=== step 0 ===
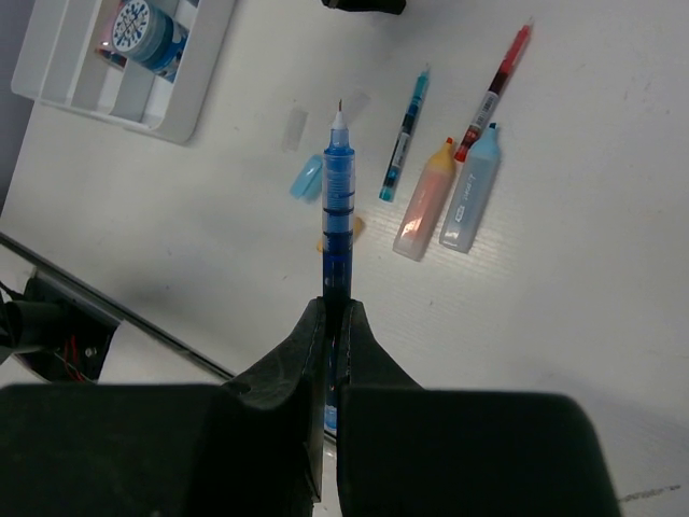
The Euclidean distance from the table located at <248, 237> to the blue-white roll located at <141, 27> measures 10 in.
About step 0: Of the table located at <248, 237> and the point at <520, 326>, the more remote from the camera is the table located at <248, 237>.
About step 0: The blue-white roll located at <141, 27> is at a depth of 17 in.
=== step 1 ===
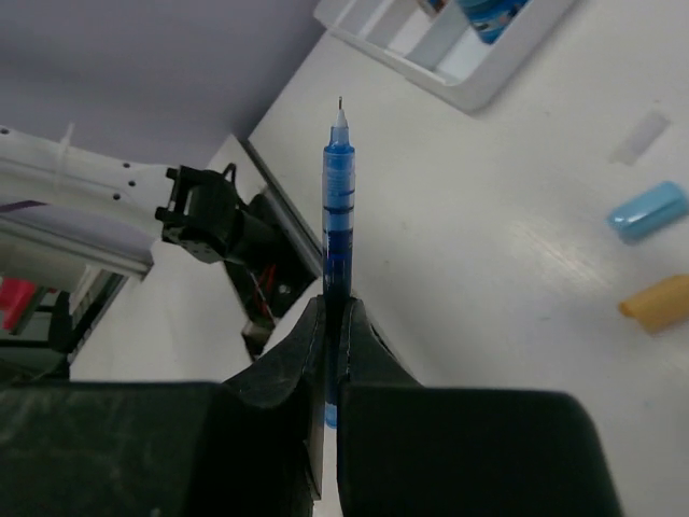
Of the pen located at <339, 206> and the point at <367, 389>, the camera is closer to the point at <367, 389>.
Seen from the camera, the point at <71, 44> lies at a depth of 22 in.
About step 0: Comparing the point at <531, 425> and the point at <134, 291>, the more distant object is the point at <134, 291>.
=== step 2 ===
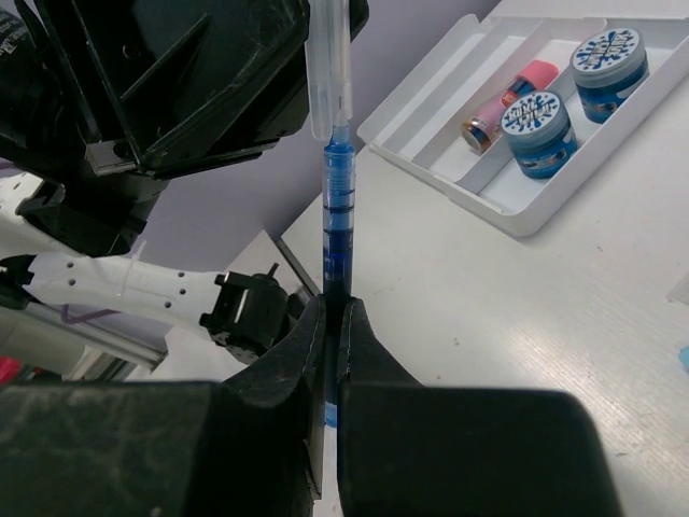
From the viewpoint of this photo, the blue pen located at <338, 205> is 5 in away.
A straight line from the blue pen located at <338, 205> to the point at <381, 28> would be 26 in long.
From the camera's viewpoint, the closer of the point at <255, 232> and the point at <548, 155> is the point at <548, 155>.
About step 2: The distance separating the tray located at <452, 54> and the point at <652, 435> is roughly 24 in.
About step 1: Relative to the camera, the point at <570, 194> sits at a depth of 13 in.
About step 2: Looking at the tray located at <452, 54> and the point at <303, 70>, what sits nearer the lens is the point at <303, 70>.
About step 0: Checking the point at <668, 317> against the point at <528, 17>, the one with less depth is the point at <668, 317>.
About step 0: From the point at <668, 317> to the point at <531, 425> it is 12 in.
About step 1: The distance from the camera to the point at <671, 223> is 11 in.
